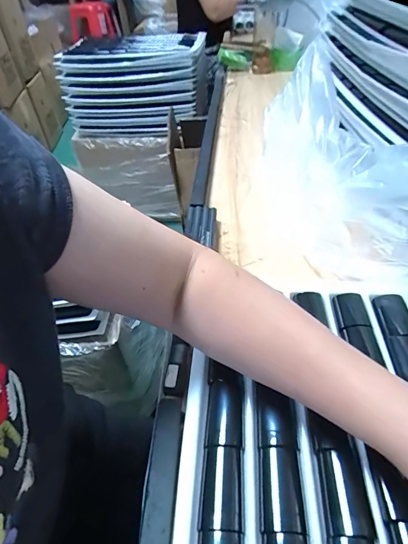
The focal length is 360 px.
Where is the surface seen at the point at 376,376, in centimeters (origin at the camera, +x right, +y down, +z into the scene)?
(12.3, 7.5, 25.2)

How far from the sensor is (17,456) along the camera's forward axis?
235 mm

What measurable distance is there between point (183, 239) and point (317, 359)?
0.150 metres

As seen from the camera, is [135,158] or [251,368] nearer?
[251,368]

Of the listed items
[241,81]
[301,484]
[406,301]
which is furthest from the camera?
[241,81]

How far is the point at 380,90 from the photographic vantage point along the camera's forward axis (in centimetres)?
44.8

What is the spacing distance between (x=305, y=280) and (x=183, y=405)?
0.793ft

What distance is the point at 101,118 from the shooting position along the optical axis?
1.380 m

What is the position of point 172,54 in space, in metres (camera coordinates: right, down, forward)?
(-0.115, -0.788, 1.302)

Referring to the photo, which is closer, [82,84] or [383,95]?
[383,95]

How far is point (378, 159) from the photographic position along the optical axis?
40.7 cm

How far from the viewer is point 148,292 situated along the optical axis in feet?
1.004

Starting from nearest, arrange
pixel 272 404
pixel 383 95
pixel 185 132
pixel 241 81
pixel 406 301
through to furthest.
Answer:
pixel 272 404, pixel 406 301, pixel 383 95, pixel 241 81, pixel 185 132

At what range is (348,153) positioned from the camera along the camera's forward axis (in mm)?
476

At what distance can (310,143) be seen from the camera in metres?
0.559

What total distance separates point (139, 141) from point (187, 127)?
1.047ft

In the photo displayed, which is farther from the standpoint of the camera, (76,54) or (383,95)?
(76,54)

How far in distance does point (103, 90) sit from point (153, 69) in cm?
19.9

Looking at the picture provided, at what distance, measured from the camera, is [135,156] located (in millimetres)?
1391

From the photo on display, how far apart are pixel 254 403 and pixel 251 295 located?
0.334 ft

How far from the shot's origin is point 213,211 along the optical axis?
533 mm

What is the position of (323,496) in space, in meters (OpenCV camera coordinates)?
(0.090, 0.170, 0.267)

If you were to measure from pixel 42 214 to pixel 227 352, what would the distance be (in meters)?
0.179
